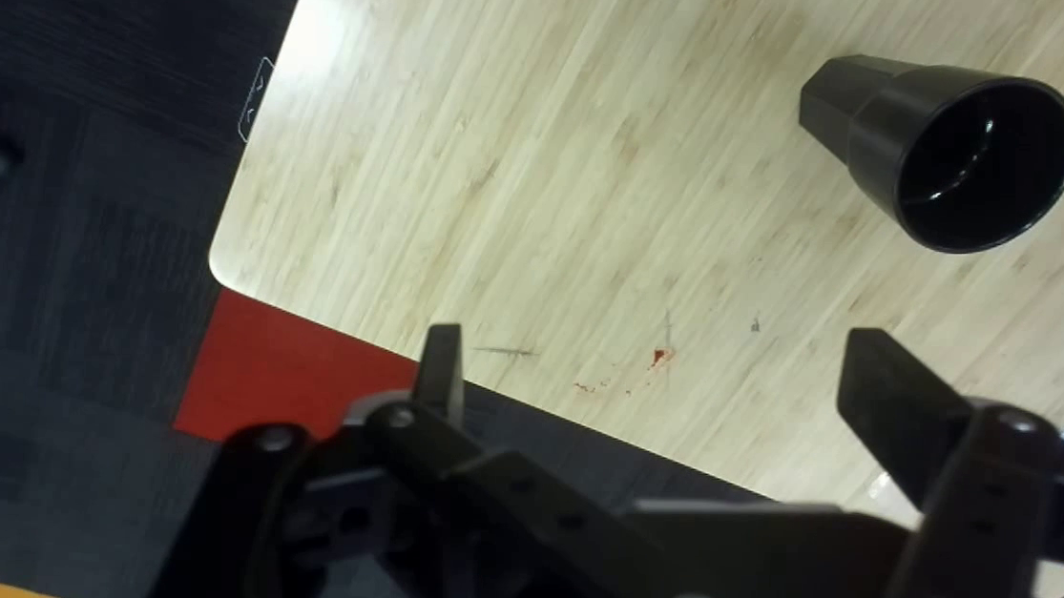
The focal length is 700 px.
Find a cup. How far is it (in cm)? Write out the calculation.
Location: (899, 134)
Opposite edges: (922, 244), (948, 66)
Size in pixels = √((948 − 922)² + (244 − 66)²) = 180 px
Real size ≈ 7.8 cm
Depth = focal length × real size / size in pixels = 700 × 7.8 / 180 = 30.3 cm
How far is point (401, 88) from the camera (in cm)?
40.0
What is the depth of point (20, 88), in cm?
121.0
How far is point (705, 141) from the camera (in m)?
0.425
